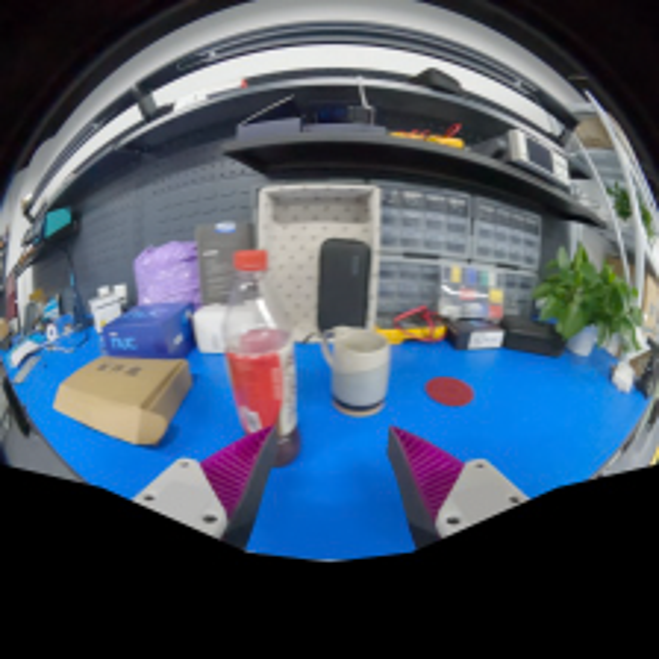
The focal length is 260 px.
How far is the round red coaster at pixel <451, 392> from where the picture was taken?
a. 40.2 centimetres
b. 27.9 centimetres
a
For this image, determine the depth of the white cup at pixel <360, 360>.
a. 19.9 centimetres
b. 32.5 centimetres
b
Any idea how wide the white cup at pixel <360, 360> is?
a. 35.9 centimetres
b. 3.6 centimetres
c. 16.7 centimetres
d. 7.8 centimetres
d
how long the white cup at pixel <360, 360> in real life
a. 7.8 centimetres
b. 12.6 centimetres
b
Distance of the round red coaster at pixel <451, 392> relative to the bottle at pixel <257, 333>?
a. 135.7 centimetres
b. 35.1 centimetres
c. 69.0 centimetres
b
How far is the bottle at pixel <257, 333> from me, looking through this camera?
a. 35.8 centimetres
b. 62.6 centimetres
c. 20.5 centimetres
c
